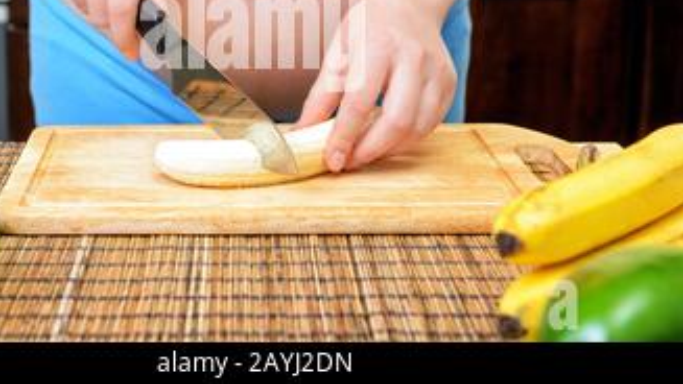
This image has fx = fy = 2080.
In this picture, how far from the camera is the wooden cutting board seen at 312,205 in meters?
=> Looks like 1.46 meters.
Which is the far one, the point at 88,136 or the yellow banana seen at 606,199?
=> the point at 88,136
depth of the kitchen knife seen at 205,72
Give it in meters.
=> Around 1.52 meters.
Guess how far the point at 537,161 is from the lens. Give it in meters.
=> 1.59 meters.
